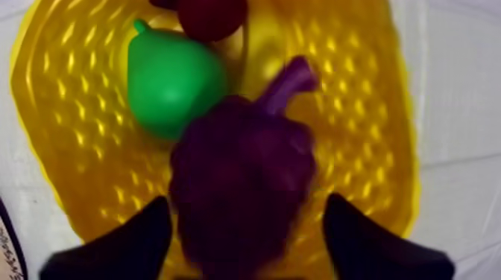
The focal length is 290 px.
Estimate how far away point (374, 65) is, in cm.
14.8
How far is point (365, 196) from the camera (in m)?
0.183
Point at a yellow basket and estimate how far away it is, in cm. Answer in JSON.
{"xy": [358, 112], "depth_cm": 17.5}
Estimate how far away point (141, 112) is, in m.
0.158
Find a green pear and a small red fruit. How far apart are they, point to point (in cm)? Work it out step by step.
Green pear: at (172, 83), depth ~ 15.6 cm
Small red fruit: at (212, 16), depth ~ 16.0 cm
Difference in the image plane ~ 4.7 cm
Depth difference = 16.0 - 15.6 = 0.4 cm
Total distance = sqrt(difference in the image plane**2 + depth difference**2) = sqrt(4.7**2 + 0.4**2) = 4.7 cm
